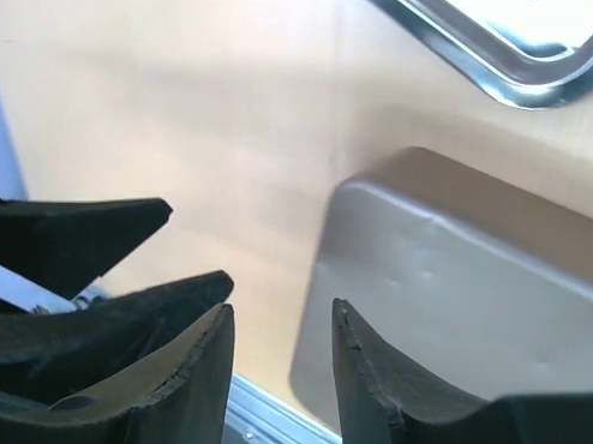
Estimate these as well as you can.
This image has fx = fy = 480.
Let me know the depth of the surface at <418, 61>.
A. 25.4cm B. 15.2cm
A
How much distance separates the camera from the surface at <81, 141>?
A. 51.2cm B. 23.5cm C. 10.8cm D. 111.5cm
A
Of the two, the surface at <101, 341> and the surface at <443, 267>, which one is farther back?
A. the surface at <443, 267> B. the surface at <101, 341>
A
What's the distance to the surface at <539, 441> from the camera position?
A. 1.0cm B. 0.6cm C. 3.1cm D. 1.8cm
C
